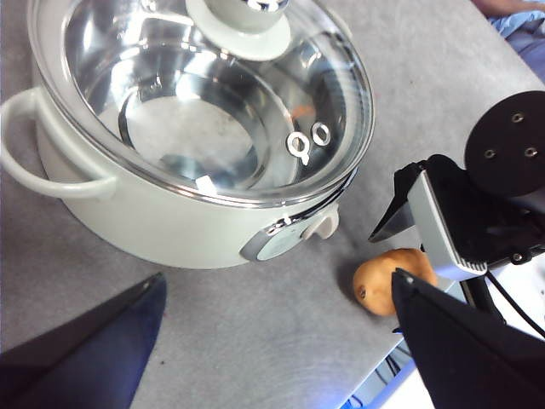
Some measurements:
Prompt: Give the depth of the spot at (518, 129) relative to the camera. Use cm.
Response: Depth: 23.1 cm.

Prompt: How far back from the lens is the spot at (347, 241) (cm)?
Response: Around 42.2 cm.

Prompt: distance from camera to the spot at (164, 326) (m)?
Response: I'd estimate 0.312 m.

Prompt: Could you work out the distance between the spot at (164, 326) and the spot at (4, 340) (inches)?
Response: It comes to 4.2 in.

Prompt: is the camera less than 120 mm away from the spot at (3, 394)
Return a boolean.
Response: True

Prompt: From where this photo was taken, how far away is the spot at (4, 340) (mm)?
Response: Depth: 267 mm.

